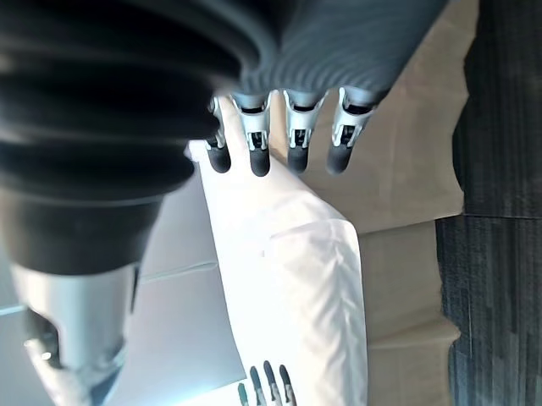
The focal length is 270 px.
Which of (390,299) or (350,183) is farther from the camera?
(390,299)

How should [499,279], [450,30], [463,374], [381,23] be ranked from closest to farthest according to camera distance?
1. [381,23]
2. [450,30]
3. [499,279]
4. [463,374]

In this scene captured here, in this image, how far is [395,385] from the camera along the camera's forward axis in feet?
1.701

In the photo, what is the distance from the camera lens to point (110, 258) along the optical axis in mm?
63

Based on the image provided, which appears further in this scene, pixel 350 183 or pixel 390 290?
pixel 390 290

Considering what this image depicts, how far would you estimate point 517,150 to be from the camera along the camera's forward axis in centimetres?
59.1

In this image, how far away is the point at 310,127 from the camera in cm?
15.9

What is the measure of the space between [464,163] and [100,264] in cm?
86.6

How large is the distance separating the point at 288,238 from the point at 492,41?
65.7cm

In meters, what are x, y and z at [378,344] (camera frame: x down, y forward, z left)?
(0.245, 0.509, -0.229)

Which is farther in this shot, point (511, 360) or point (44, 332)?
point (511, 360)

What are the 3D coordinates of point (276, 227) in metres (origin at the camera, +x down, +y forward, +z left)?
(0.018, 0.431, -0.030)

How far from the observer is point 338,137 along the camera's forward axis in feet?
0.488

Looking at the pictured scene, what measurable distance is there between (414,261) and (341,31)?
540 millimetres

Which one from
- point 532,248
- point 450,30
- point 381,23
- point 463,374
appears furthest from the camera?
point 463,374

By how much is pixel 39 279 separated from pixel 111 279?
0.57 inches

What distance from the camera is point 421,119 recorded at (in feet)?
1.537

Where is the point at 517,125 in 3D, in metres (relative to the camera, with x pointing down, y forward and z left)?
(-0.198, 0.583, -0.571)

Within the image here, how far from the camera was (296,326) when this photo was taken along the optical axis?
1.570 ft

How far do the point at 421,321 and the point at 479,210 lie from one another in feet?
1.187

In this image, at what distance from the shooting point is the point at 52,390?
0.237ft

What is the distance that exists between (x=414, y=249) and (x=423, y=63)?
1.069ft

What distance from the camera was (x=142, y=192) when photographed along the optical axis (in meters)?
0.060
